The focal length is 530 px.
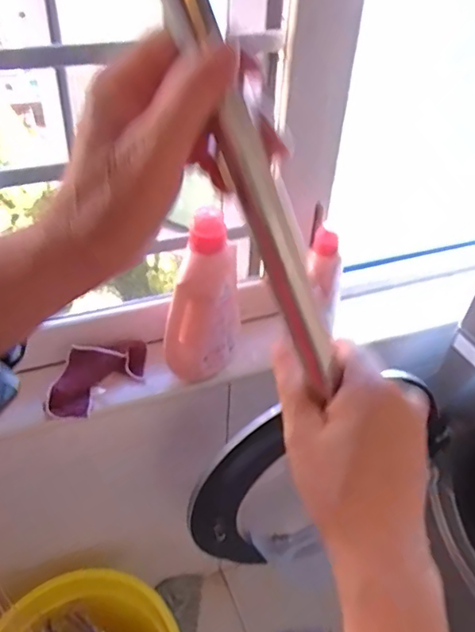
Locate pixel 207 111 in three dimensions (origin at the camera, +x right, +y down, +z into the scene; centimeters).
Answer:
(-1.2, -8.4, 21.5)

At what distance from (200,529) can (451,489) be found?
1.770ft

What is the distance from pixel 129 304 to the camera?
96.7 centimetres

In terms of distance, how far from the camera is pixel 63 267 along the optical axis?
245 mm

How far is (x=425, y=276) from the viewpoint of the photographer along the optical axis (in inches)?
47.88

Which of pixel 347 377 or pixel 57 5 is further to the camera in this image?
pixel 57 5

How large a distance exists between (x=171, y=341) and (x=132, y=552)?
1.922ft

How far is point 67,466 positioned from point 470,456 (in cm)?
78.7

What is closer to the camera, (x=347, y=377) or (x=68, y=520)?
(x=347, y=377)

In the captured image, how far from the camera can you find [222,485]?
86.0 centimetres

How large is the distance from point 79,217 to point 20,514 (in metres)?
0.919

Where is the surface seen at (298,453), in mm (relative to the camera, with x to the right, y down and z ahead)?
(31, 71, 280)

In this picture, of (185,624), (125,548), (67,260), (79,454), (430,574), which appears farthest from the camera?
(185,624)

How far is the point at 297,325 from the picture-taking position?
0.296 metres

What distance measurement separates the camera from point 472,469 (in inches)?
43.47

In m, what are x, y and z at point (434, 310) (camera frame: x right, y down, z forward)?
(0.454, -0.015, 1.264)

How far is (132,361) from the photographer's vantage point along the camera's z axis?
3.102ft

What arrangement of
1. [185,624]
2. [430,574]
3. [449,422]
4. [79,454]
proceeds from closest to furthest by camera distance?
[430,574] → [79,454] → [449,422] → [185,624]

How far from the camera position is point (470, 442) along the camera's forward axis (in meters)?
1.100

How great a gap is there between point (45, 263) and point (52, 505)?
900 mm

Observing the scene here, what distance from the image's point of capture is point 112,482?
41.07 inches

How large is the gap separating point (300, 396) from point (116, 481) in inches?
33.49

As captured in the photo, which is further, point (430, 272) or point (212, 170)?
point (430, 272)
